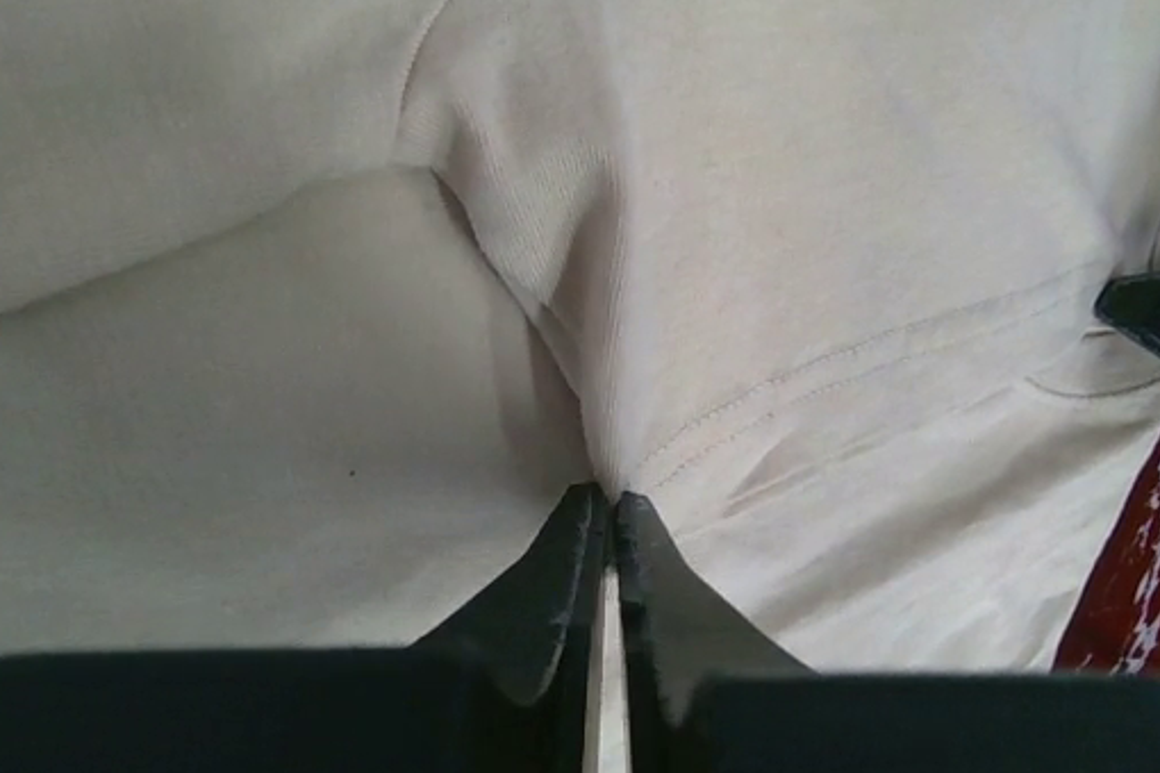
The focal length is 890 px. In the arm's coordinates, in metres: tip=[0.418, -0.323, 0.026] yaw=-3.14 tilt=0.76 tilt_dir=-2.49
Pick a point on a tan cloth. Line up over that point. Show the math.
Tan cloth: at (360, 196)
Where the gripper would land: (578, 488)
Gap right in the image ≈ -0.034 m
Gap up in the image ≈ 0.055 m
Image right, in the arm's axes = (cos(yaw), sin(yaw)) = (cos(-3.14), sin(-3.14)) = (-1.000, -0.002)
Image up, in the arm's axes = (-sin(yaw), cos(yaw)) = (0.002, -1.000)
Move = gap right × image right + gap up × image up = -0.034 × (-1.000, -0.002) + 0.055 × (0.002, -1.000) = (0.034, -0.055) m
Goal = tip + move = (0.418, -0.323) + (0.034, -0.055) = (0.452, -0.378) m
Distance to move = √(0.034² + (-0.055)²) = 0.065 m
Lined up before moving (within 0.02 m)? 0.065 ≥ 0.02, so no
